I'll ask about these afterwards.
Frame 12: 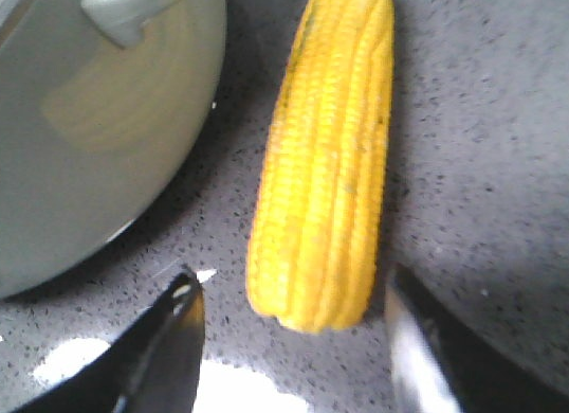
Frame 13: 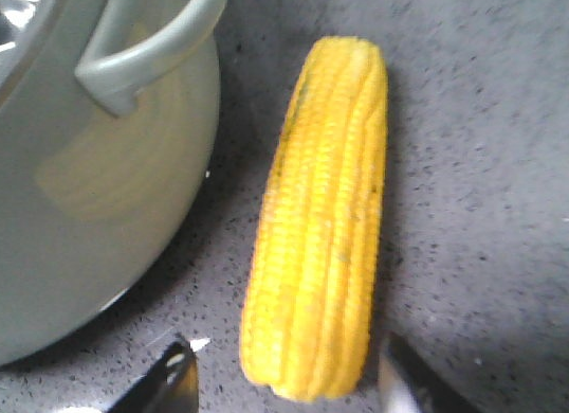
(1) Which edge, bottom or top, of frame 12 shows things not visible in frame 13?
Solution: bottom
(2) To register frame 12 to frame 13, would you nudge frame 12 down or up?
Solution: down
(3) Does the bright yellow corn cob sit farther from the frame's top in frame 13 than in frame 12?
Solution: yes
